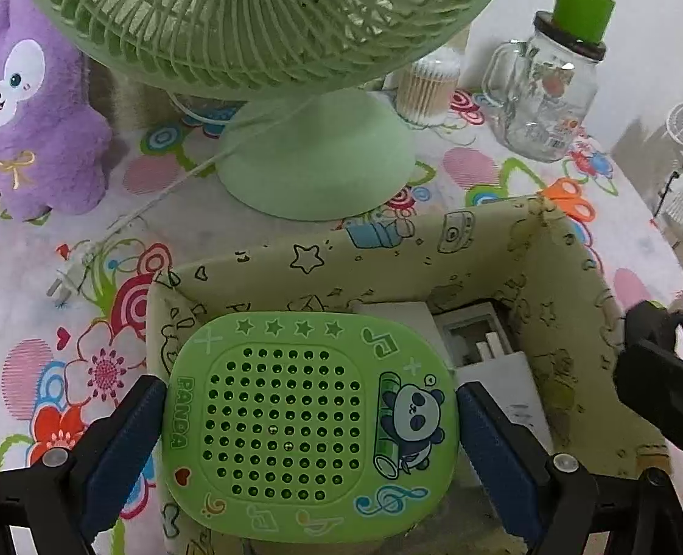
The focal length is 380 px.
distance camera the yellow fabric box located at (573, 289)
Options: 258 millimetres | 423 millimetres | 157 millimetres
157 millimetres

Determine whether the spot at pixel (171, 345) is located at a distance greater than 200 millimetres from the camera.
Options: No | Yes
No

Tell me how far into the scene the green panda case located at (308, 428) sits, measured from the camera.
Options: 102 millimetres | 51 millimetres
102 millimetres

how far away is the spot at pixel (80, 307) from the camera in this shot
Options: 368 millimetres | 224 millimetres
224 millimetres

